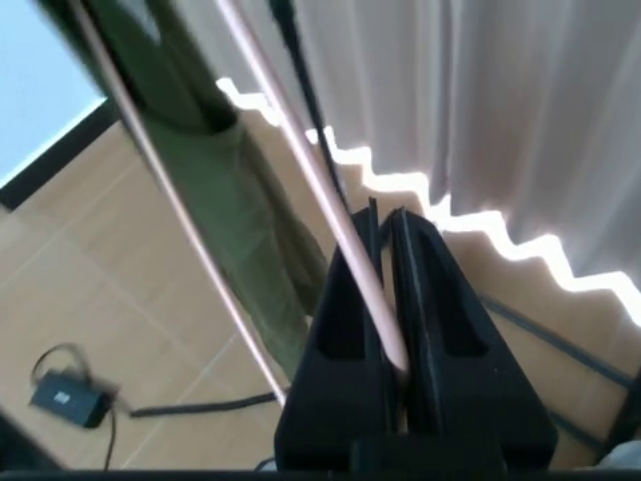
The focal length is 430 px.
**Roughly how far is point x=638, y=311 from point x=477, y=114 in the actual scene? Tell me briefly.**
Around 0.61 m.

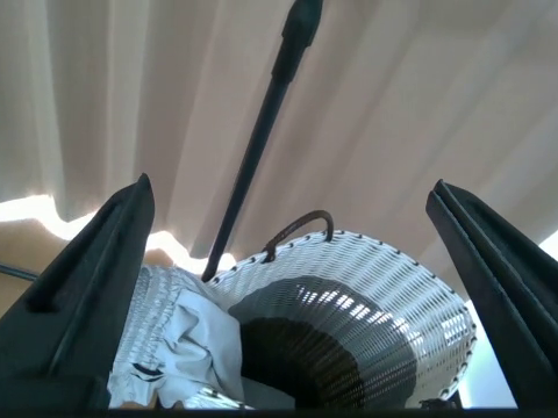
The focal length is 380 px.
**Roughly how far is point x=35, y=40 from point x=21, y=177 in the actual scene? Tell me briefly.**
Around 0.37 m.

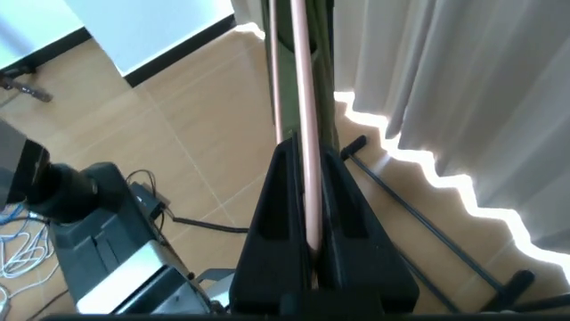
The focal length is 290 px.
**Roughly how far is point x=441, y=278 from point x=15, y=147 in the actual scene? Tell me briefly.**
Around 1.11 m.

